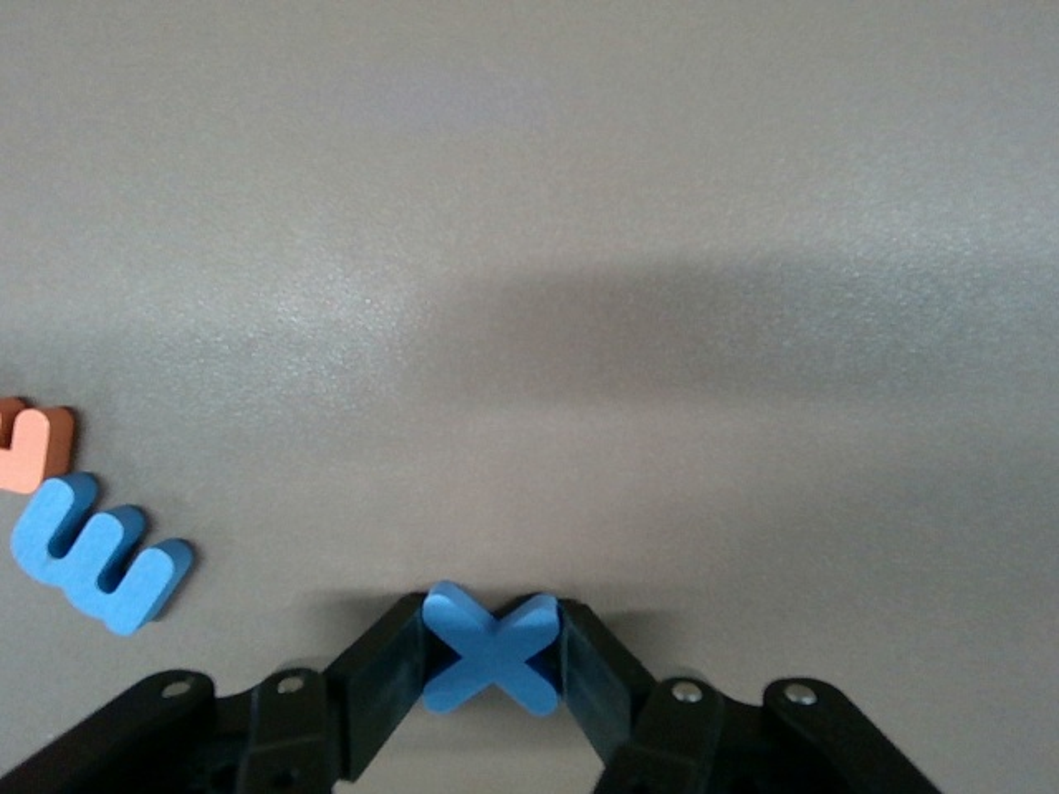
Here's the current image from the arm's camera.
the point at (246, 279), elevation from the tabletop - 0mm
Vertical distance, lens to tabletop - 144mm
